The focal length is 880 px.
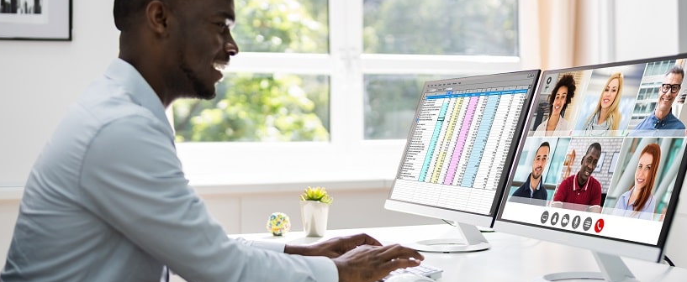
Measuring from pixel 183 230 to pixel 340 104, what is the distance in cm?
242

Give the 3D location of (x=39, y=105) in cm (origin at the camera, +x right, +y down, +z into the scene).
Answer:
(-109, -13, 321)

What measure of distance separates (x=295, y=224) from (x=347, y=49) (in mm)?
827

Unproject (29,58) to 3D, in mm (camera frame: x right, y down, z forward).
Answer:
(-1123, -298, 3211)

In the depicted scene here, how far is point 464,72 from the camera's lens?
395cm

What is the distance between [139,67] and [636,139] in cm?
90

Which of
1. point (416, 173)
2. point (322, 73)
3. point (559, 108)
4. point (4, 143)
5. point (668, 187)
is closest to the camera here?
point (668, 187)

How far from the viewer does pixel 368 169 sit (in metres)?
3.81

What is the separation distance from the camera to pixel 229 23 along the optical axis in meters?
1.68

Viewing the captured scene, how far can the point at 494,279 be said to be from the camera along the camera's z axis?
1690 mm

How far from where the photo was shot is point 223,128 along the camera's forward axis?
12.2 feet

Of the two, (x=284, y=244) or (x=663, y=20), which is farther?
(x=663, y=20)

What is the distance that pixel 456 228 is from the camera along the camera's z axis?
2.44 metres

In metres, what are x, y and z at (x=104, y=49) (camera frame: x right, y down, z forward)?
(-0.87, -0.33, 3.25)

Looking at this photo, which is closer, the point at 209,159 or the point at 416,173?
the point at 416,173

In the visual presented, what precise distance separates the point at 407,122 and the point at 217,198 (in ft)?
3.28

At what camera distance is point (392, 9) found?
387 cm

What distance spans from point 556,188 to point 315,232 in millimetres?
933

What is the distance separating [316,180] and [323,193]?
0.95 meters

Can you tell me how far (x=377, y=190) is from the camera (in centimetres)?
351

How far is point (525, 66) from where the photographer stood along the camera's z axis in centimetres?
385

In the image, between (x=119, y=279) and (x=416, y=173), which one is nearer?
(x=119, y=279)

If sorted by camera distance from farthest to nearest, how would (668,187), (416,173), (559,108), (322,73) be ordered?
1. (322,73)
2. (416,173)
3. (559,108)
4. (668,187)
